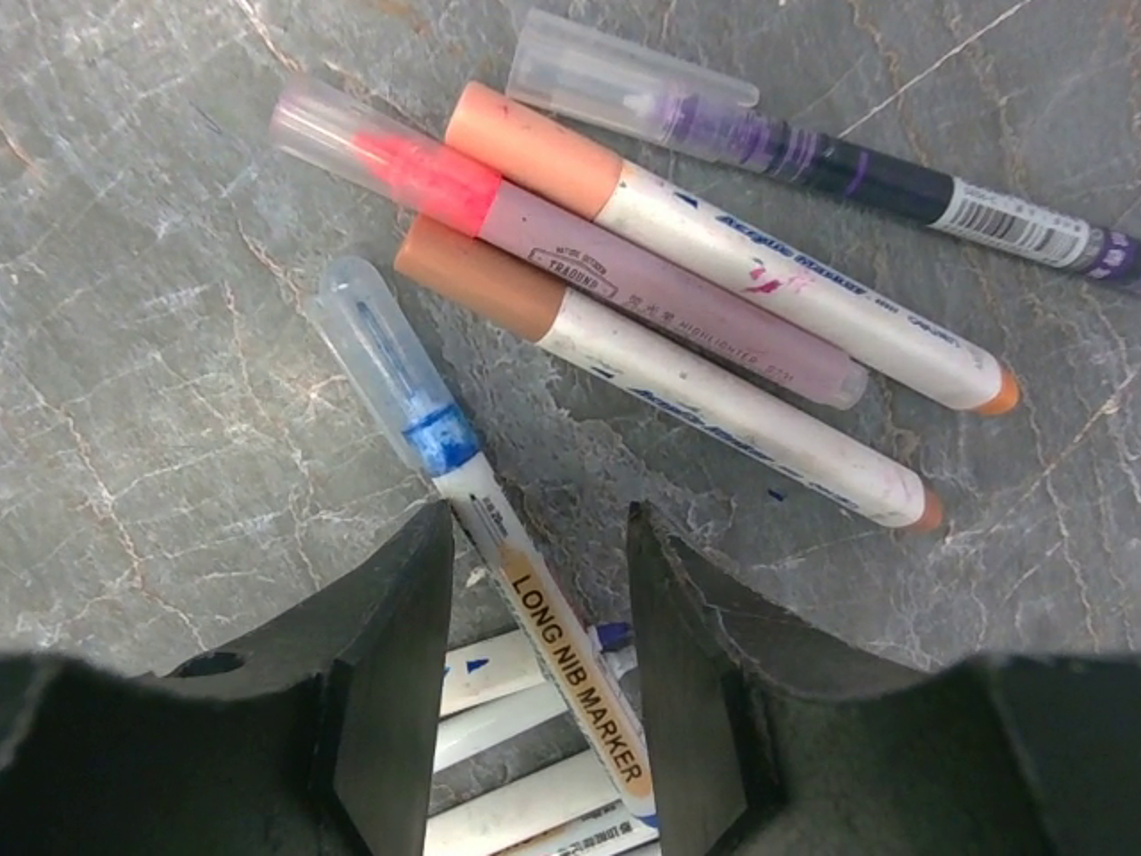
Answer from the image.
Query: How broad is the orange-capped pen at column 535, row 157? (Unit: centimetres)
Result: about 1.2 cm
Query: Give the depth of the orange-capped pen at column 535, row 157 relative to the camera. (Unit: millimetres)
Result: about 133 mm
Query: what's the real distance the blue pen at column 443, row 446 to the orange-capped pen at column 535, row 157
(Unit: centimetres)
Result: about 5.4 cm
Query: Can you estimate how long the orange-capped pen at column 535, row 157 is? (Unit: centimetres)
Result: about 12.1 cm
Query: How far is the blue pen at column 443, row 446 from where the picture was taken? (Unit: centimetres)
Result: about 14.3 cm
